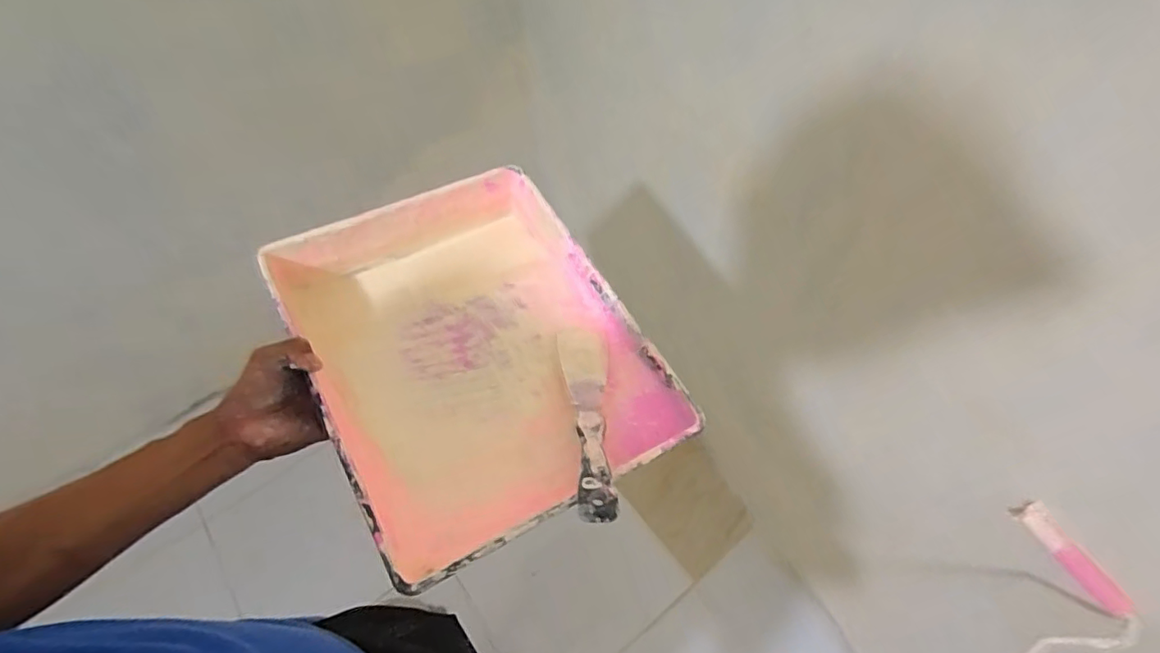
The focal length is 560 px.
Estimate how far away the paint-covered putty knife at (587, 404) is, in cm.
48.7
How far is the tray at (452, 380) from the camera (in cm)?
52.4
